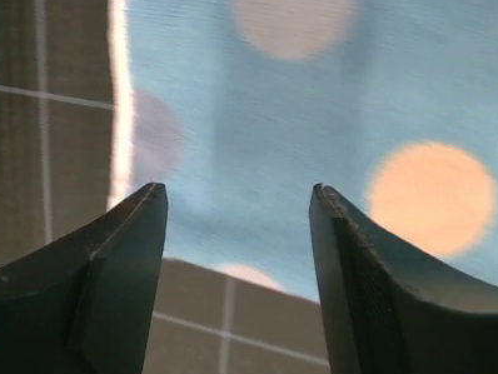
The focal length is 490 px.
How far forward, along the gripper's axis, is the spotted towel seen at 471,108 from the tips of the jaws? 4.3 centimeters
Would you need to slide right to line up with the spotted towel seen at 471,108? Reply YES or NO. YES
